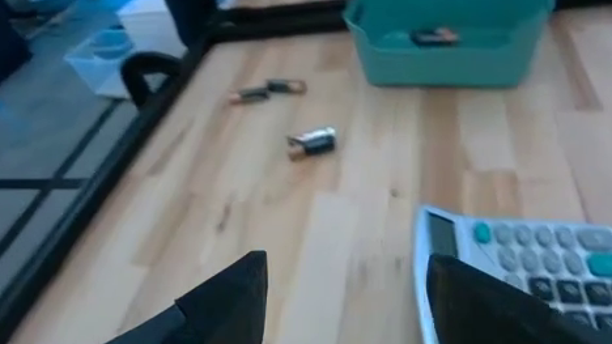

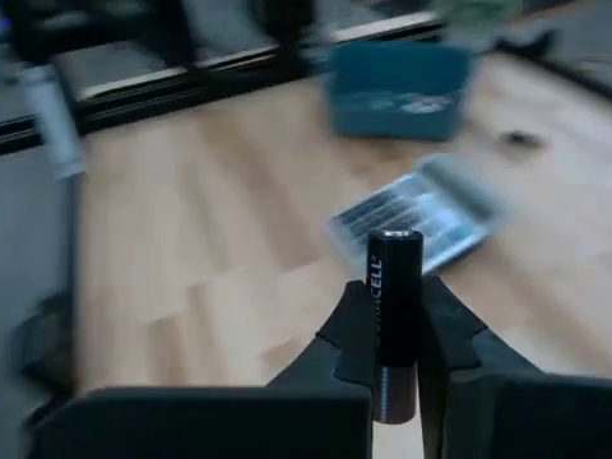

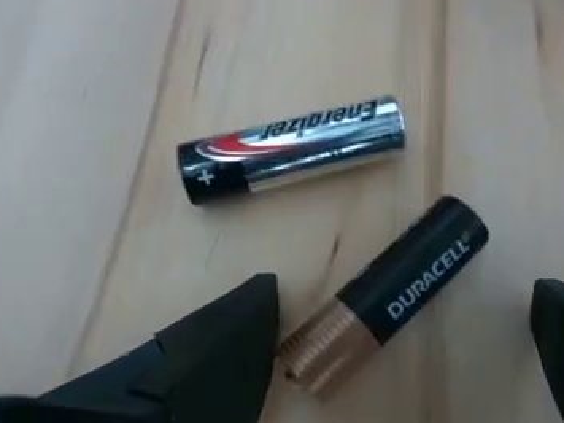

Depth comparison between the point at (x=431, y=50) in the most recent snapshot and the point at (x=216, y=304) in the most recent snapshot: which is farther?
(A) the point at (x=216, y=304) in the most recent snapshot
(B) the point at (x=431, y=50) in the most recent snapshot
(B)
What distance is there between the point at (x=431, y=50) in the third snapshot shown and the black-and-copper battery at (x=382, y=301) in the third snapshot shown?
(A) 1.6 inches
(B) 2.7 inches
(B)
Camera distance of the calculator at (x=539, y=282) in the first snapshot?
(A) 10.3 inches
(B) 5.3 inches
(A)
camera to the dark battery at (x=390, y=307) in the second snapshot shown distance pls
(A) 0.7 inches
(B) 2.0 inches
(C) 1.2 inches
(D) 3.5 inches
(D)
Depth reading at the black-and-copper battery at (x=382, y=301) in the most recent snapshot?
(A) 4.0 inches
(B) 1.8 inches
(A)
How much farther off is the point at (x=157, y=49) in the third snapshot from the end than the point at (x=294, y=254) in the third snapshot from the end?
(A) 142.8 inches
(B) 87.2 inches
(B)
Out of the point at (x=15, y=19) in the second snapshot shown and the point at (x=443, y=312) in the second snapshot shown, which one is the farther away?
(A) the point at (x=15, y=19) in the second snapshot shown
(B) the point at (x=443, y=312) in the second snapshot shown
(A)
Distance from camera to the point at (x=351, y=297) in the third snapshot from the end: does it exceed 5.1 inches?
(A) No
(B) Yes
(B)
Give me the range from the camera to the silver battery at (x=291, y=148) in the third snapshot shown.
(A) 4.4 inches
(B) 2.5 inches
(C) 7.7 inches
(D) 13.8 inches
(A)
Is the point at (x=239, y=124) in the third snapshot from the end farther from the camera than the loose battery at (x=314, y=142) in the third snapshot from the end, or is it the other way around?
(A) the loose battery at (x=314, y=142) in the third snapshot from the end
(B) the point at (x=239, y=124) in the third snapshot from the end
(B)
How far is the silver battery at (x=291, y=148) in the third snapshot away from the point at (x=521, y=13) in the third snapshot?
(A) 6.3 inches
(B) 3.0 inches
(B)
